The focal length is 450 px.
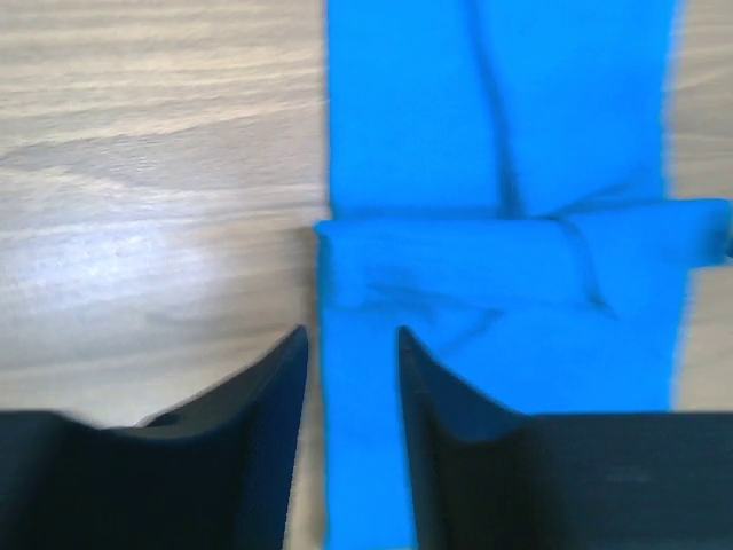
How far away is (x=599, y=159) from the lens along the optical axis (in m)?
0.230

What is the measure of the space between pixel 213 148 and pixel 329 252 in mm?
70

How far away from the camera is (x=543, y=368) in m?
0.232

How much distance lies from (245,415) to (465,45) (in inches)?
8.19

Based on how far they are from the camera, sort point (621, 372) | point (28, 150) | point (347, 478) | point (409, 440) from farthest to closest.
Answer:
point (621, 372) > point (347, 478) > point (28, 150) > point (409, 440)

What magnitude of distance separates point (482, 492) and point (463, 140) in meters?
0.195

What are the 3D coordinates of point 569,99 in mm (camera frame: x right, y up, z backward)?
(103, 93, -229)

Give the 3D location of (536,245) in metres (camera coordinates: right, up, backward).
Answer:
(0.077, 0.016, -0.206)

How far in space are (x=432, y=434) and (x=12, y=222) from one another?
197 millimetres

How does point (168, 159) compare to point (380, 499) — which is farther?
point (380, 499)

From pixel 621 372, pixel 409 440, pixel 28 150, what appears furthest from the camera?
pixel 621 372

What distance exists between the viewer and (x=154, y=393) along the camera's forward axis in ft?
0.651

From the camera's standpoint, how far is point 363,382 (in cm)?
21.1

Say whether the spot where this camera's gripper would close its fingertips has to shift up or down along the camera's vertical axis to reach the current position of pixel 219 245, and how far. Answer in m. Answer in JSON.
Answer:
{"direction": "up", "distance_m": 0.034}

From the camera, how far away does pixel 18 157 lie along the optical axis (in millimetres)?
179

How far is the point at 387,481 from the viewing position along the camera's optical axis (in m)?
0.219

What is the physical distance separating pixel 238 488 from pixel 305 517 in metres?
0.169

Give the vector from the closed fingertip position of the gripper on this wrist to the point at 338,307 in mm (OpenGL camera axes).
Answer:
(-8, 7, -53)

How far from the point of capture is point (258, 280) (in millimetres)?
206

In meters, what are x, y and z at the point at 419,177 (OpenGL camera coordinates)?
(0.024, 0.050, -0.215)

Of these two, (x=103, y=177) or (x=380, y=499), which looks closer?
(x=103, y=177)

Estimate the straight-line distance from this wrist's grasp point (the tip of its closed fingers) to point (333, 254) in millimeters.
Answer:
51

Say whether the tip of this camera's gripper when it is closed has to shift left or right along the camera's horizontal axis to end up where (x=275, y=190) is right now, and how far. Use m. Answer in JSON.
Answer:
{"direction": "left", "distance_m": 0.037}

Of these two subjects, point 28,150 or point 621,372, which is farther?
point 621,372

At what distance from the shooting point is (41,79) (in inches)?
7.06

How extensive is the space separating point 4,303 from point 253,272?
10.1 cm

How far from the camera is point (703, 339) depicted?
10.70 inches
